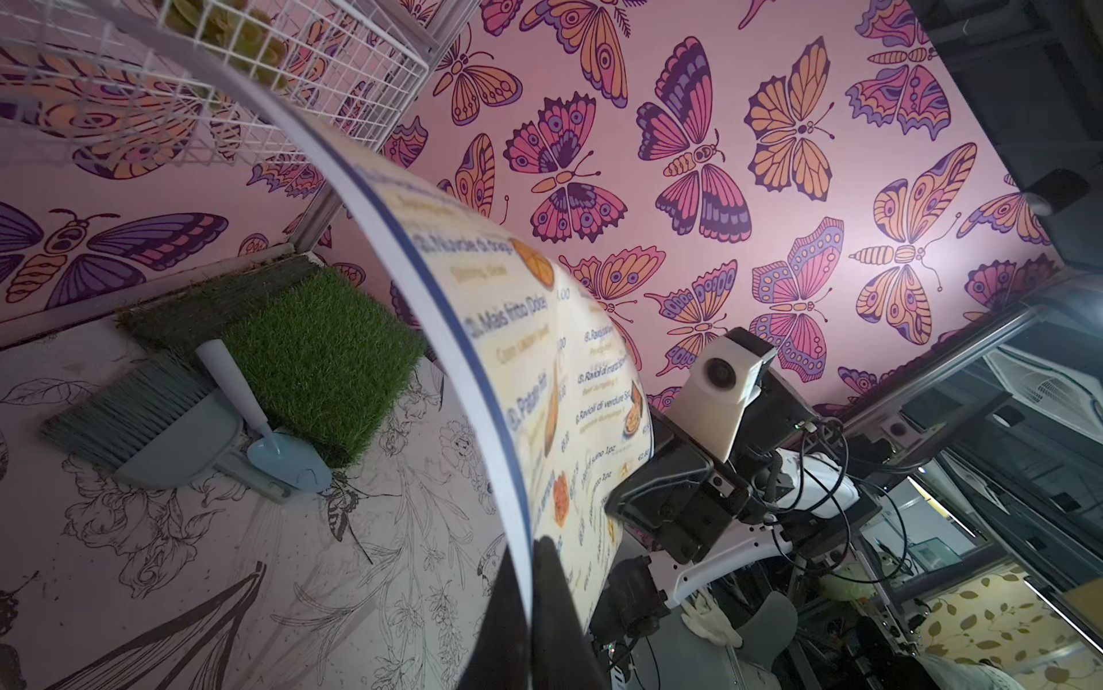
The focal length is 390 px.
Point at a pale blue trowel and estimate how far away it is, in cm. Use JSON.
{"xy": [277, 453], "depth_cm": 43.9}
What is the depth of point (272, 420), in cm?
45.6
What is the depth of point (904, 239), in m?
0.687
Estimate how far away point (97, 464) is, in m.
0.329
